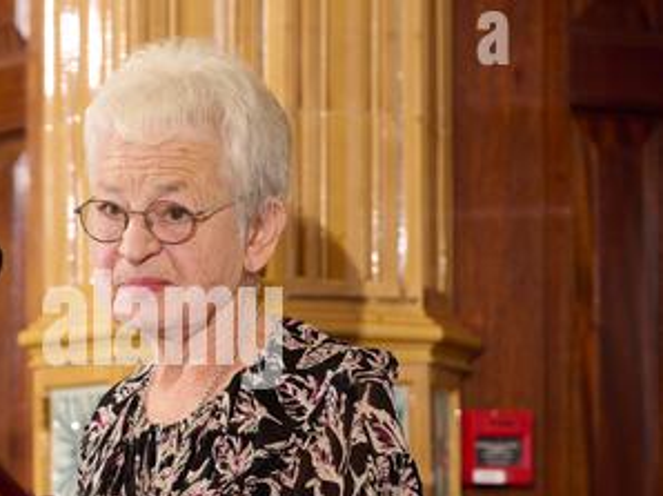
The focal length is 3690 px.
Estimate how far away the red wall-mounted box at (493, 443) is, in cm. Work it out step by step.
Endpoints: (498, 408), (498, 487)
Real size ~ 7.7 cm
Size in the image = 487 - 408 = 79 px
Depth = focal length * real size / size in the image = 3690 * 7.7 / 79 = 359.7 cm
